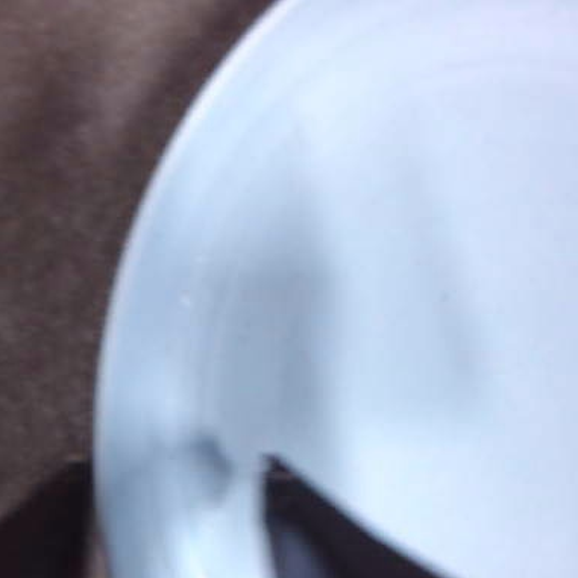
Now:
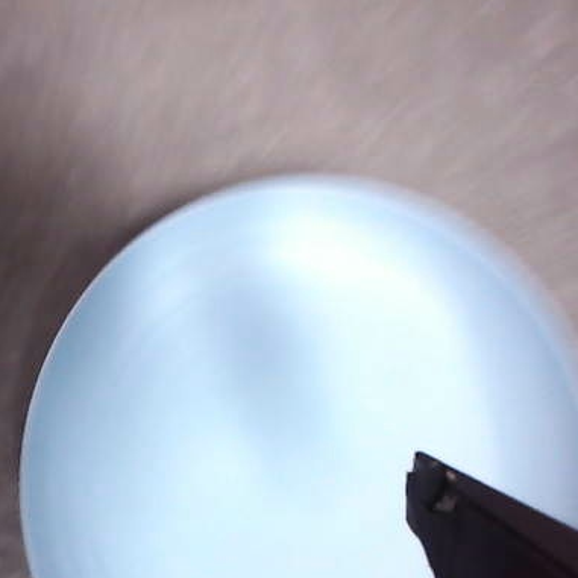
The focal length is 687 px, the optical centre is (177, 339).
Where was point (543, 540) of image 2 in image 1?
on the gripper
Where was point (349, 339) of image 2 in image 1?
[539, 191]
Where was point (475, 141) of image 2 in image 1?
out of view
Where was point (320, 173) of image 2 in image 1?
out of view
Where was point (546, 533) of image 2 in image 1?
on the gripper
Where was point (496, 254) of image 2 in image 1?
out of view
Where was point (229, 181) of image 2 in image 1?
out of view
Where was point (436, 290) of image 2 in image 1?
out of view
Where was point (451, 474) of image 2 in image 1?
on the gripper
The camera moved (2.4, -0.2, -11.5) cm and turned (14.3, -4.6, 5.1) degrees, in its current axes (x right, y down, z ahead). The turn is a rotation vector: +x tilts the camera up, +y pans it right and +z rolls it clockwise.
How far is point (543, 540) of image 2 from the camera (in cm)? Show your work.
In image 1: it moves with the camera, so can't triangulate
Estimated depth ≈ 9.5 cm
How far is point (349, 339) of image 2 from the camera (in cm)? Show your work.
In image 1: (539, 191)
Lens distortion: small
Without the rotation = (539, 191) rotated by (-14.3, 4.6, -5.1) degrees = (594, 327)
Parallax in x = 594 - 349 = 245 px
Pixels from centre = 594 - 177 = 417 px
Depth = (focal length * move right - pixels from centre * move ahead) / parallax = (687 * 2.4 - 417 * (-11.5)) / 245 = (1648.8 - (-4795.5)) / 245 = 6444.3 / 245 = 26.3 cm
